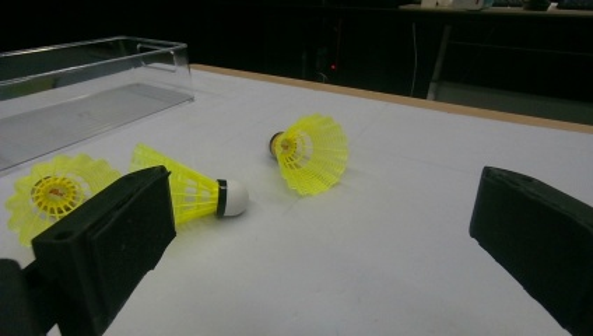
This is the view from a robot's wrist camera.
> I'd like the distance from the camera to the spot at (484, 205). I need it in cm.
8.4 cm
> I'd like the distance from the camera to the shuttlecocks at (56, 192). I need it in cm.
20.8 cm
> I'd like the distance from the camera to the spot at (150, 252). I need it in cm.
7.5 cm
> I'd like the distance from the camera to the bin at (84, 90). I need it in cm.
31.0 cm
